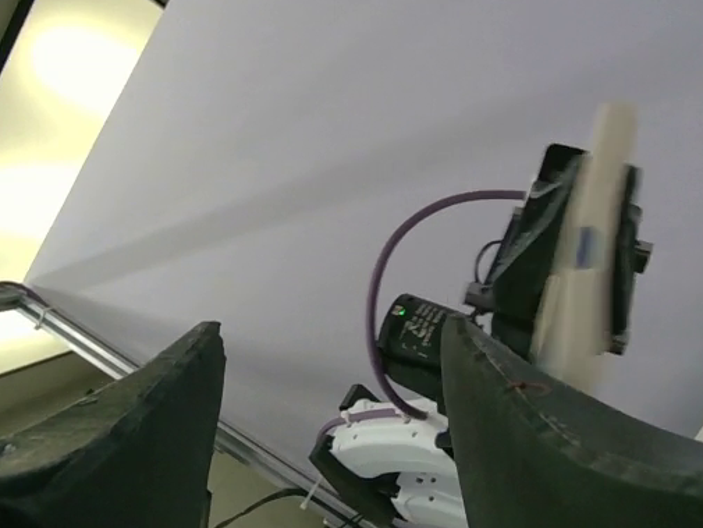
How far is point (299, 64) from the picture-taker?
0.824 m

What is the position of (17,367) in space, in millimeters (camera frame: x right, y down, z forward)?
(-1626, 501, 2875)

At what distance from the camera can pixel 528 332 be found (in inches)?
12.02

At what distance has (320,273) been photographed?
82.9 centimetres

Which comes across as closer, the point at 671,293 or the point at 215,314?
the point at 671,293

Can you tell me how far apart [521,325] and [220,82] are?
0.669 m

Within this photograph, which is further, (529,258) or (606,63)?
(606,63)

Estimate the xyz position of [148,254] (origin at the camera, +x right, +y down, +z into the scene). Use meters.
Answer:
(-0.298, -0.014, 0.873)

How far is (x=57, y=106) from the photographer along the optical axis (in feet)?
7.137

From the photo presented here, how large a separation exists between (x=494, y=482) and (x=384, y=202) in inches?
28.45

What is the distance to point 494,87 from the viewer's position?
0.778 m

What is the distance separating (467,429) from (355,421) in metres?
0.415

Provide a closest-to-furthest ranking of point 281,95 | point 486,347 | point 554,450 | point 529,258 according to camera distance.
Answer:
point 554,450 < point 486,347 < point 529,258 < point 281,95

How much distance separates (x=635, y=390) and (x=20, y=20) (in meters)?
2.061

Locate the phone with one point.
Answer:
(586, 250)

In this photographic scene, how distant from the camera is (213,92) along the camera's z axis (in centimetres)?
84.9

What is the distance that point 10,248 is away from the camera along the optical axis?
226.6cm

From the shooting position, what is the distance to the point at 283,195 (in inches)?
32.86
